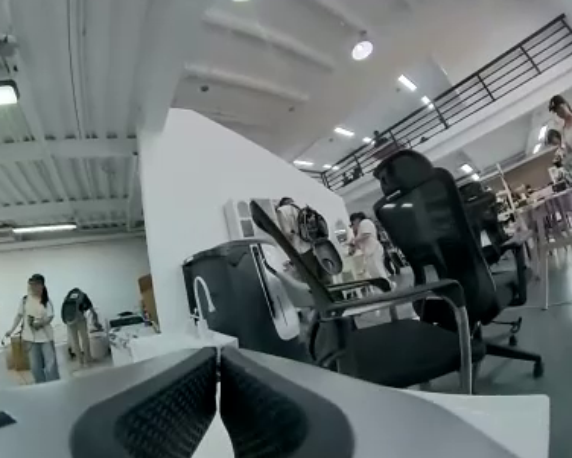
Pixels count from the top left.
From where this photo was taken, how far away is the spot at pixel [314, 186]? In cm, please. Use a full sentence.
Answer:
In this image, the depth of the spot at pixel [314, 186] is roughly 451.6 cm.
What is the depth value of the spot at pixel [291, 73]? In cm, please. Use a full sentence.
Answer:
The range from the camera to the spot at pixel [291, 73] is 606.2 cm.
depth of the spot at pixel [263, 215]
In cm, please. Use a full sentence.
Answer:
In this image, the depth of the spot at pixel [263, 215] is roughly 59.9 cm.
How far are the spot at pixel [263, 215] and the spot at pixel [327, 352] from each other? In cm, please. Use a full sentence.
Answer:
The spot at pixel [327, 352] lies at a distance from the spot at pixel [263, 215] of about 38.4 cm.
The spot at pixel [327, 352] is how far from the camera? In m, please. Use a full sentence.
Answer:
The range from the camera to the spot at pixel [327, 352] is 0.547 m.
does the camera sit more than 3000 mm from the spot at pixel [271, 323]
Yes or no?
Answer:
no
